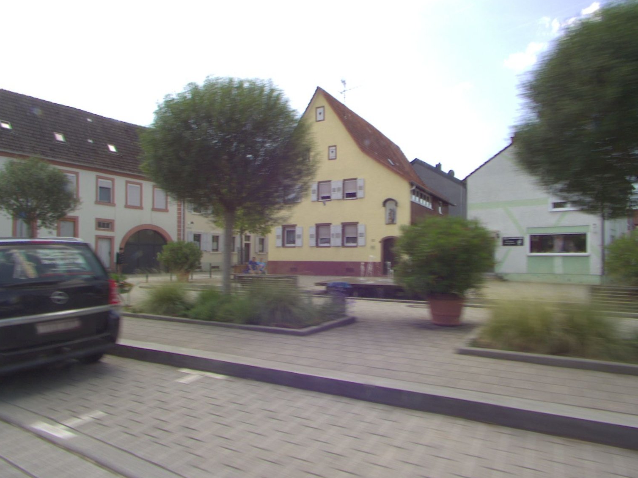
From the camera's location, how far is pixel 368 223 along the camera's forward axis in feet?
89.0

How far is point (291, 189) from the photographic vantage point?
30.2ft

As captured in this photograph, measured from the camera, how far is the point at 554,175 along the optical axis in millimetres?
5293

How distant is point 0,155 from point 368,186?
2144 cm

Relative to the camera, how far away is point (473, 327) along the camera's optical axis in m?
7.65

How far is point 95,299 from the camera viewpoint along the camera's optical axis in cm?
483

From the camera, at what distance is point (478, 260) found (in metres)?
7.41

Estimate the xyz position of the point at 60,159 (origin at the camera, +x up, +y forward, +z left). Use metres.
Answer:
(4.73, 26.39, 16.11)

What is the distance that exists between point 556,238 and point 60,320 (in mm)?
24007

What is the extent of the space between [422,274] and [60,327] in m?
5.61

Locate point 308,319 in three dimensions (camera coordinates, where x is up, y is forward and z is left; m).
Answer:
(-1.38, 7.34, 0.18)

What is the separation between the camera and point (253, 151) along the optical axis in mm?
7363

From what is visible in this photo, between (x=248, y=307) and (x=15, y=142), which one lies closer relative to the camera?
(x=248, y=307)

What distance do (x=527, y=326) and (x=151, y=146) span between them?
22.8ft

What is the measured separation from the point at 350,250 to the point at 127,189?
1632cm

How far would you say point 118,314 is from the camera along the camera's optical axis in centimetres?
507

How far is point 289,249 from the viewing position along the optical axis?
30.1 metres

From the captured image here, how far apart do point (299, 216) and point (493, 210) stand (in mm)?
12912

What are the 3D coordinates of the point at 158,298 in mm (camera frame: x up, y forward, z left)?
(-1199, 8765, 3359)

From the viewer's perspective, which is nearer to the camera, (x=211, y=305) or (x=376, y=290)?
(x=211, y=305)

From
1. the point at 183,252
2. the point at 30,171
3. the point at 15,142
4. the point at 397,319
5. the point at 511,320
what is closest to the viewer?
the point at 511,320

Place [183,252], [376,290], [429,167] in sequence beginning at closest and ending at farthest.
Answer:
[376,290], [183,252], [429,167]

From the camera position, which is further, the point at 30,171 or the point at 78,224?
the point at 78,224
